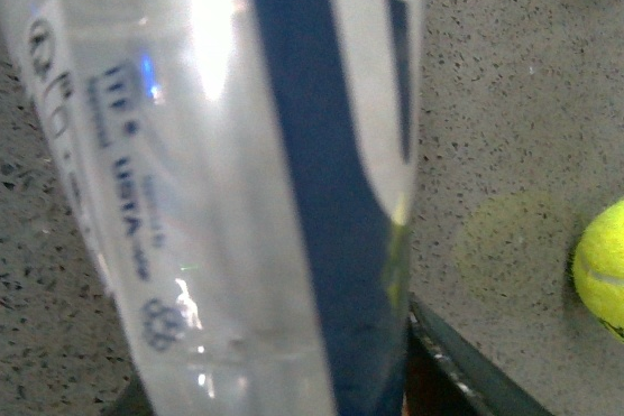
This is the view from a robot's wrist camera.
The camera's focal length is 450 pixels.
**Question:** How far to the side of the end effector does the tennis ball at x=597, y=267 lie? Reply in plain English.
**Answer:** Roughly 128 mm to the right for the tennis ball at x=597, y=267.

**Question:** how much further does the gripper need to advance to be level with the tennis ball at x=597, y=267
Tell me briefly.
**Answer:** Roughly 69 mm.

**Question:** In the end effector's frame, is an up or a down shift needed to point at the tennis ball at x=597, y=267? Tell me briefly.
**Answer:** Shift down.

